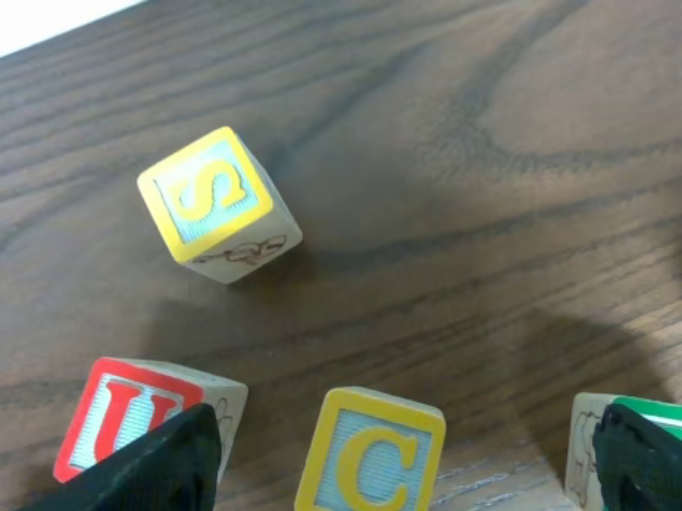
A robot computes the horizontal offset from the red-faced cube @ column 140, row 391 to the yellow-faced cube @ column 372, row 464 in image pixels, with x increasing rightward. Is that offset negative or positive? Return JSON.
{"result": "positive"}
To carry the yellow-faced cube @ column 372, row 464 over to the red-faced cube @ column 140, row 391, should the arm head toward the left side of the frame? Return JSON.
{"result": "yes"}
